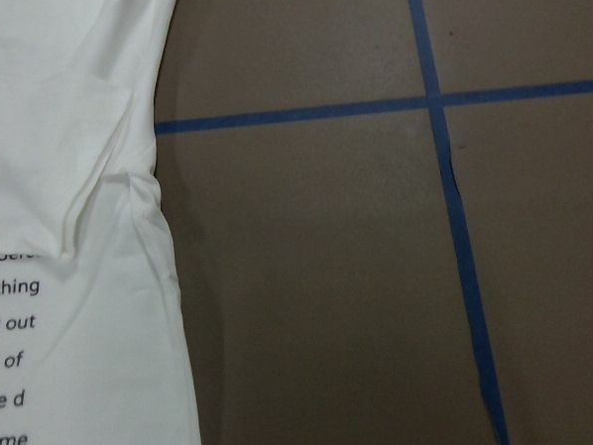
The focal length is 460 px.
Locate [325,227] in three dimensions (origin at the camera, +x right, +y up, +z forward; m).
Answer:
(0.018, -0.003, 0.288)

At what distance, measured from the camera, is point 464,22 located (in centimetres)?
33.6

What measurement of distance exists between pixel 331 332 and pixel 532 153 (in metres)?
0.173

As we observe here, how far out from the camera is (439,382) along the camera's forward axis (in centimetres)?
25.1

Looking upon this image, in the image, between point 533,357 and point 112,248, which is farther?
point 112,248

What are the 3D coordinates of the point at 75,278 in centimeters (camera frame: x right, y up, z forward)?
(-13.9, -3.5, 28.8)

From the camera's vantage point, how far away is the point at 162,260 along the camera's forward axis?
0.903ft

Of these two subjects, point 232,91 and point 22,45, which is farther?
point 22,45

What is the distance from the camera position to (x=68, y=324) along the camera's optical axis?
27.7cm

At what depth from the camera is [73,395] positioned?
10.32 inches

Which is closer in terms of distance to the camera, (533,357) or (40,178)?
(533,357)

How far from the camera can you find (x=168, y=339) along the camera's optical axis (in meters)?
0.269

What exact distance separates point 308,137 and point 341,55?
7.2 cm

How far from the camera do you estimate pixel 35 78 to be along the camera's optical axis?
0.349 meters

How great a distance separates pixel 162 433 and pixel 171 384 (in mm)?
26

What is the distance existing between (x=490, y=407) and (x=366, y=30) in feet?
0.871

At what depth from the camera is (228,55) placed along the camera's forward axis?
0.343 m

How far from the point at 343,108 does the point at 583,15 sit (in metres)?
0.189

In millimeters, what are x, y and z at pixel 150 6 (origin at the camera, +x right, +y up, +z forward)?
(-115, 170, 360)

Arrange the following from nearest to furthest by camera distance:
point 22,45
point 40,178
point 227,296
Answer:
point 227,296, point 40,178, point 22,45

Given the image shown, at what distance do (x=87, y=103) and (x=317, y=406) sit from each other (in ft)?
0.850

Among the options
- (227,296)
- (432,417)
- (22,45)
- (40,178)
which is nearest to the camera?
(432,417)

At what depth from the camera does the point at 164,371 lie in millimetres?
263
